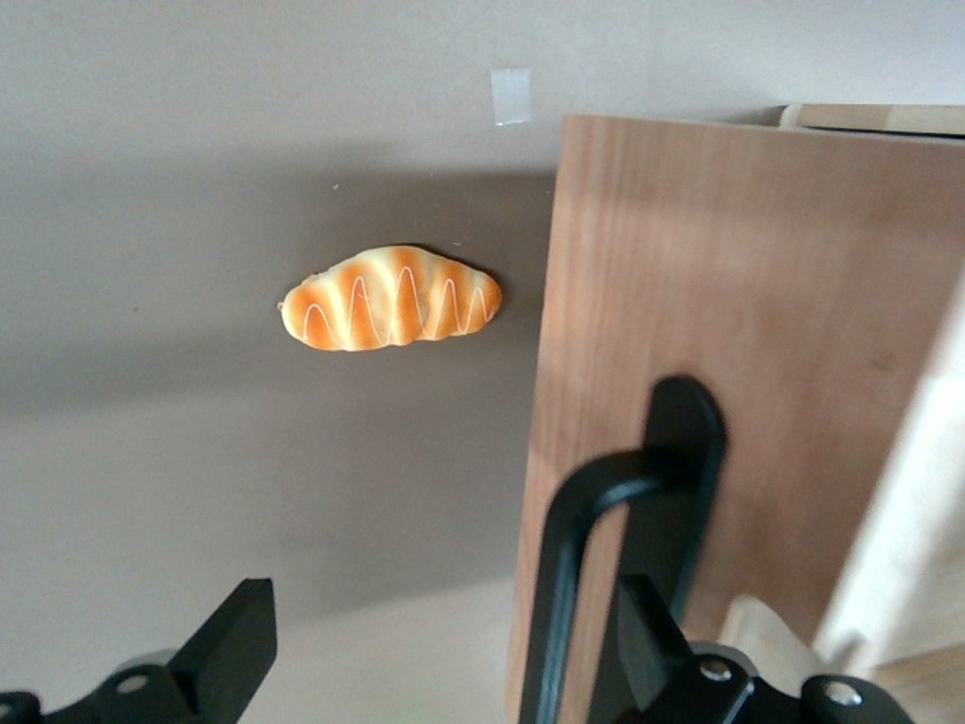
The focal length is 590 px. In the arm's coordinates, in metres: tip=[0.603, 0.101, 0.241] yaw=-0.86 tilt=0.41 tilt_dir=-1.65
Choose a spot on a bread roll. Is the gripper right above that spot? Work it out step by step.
Bread roll: at (394, 299)
Where the gripper would land: (359, 311)
Gap right in the image ≈ 0.021 m
Gap up in the image ≈ 0.006 m
Image right, in the arm's axes = (cos(yaw), sin(yaw)) = (cos(-0.86), sin(-0.86)) = (0.652, -0.758)
Image up, in the arm's axes = (-sin(yaw), cos(yaw)) = (0.758, 0.652)
Move = gap right * image right + gap up * image up = 0.021 * (0.652, -0.758) + 0.006 * (0.758, 0.652) = (0.018, -0.012) m
Goal = tip + move = (0.603, 0.101) + (0.018, -0.012) = (0.621, 0.089) m
Length of the move = sqrt(0.018^2 + (-0.012)^2) = 0.022 m
Lined up (within 0.02 m)? 0.022 >= 0.02, so no
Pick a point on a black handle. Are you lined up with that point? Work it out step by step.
Black handle: at (560, 581)
Where the gripper would land: (359, 311)
Gap right in the image ≈ 0.026 m
Gap up in the image ≈ 0.004 m
Image right, in the arm's axes = (cos(yaw), sin(yaw)) = (cos(-0.86), sin(-0.86)) = (0.652, -0.758)
Image up, in the arm's axes = (-sin(yaw), cos(yaw)) = (0.758, 0.652)
Move = gap right * image right + gap up * image up = 0.026 * (0.652, -0.758) + 0.004 * (0.758, 0.652) = (0.020, -0.017) m
Goal = tip + move = (0.603, 0.101) + (0.020, -0.017) = (0.623, 0.084) m
Length of the move = sqrt(0.020^2 + (-0.017)^2) = 0.026 m
Lined up (within 0.02 m)? 0.026 >= 0.02, so no
